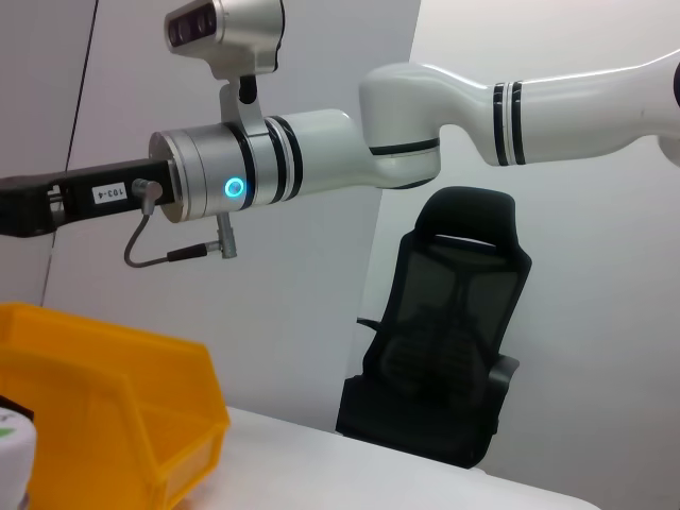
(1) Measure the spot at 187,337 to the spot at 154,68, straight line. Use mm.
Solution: 343mm
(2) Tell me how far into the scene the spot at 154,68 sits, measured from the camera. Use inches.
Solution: 32.3in
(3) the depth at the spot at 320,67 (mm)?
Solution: 805mm
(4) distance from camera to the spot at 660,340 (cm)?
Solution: 241.5cm
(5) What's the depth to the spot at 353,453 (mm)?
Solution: 717mm
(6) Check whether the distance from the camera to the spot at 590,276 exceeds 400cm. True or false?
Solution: False
